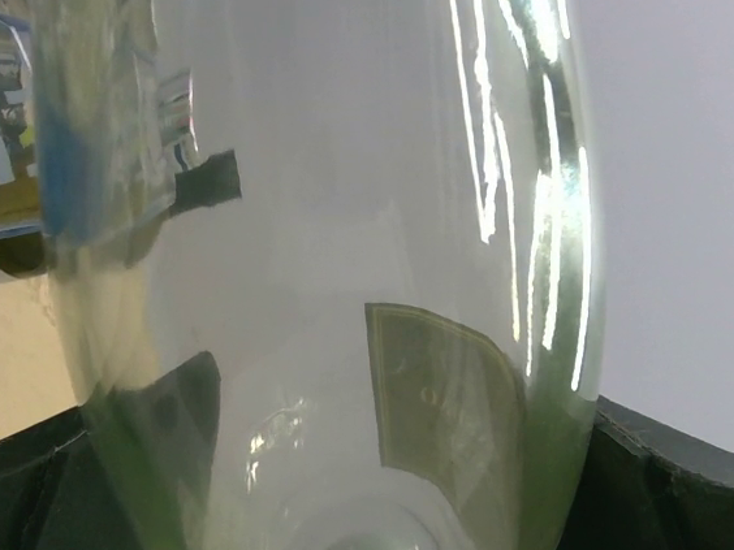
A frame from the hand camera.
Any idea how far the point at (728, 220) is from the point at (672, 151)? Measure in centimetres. The distance from the point at (728, 220) to the point at (672, 151) is 10.0 centimetres.
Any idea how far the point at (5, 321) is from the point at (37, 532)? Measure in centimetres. The distance from the point at (5, 321) to the point at (37, 532) is 57.4 centimetres.
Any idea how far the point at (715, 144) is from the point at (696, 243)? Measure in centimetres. The distance from the point at (715, 144) to the point at (696, 243) is 10.8 centimetres.
